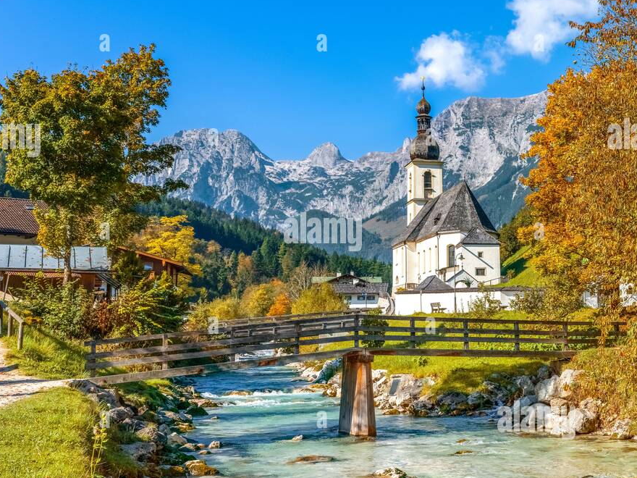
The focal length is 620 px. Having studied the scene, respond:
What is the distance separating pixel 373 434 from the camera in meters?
21.2

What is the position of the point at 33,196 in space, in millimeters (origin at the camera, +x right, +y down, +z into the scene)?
(-13517, -1989, 29556)

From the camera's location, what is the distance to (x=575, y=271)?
90.2ft

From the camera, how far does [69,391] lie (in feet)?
57.7

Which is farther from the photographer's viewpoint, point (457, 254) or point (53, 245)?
point (457, 254)

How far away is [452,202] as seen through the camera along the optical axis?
79097mm

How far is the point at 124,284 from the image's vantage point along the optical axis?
36.9 m

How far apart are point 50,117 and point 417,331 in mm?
19375

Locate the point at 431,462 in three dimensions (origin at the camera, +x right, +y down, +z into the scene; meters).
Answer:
(3.10, 6.16, 16.76)

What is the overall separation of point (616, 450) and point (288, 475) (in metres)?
9.78

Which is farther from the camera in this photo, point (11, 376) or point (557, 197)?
point (557, 197)

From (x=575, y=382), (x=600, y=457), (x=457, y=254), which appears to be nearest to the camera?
(x=600, y=457)

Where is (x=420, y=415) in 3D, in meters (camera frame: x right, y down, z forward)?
(4.25, 7.38, 25.52)

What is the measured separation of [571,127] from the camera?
28277 millimetres

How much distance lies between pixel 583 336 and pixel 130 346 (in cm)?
2017

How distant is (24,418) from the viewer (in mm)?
13611

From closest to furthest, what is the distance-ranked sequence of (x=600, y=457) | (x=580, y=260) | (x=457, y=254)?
1. (x=600, y=457)
2. (x=580, y=260)
3. (x=457, y=254)

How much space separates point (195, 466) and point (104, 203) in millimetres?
18801

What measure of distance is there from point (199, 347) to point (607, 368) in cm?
1350

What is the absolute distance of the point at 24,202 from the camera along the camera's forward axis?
51070 millimetres

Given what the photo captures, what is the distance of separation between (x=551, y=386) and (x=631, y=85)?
467 inches

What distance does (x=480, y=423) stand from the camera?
23141 millimetres
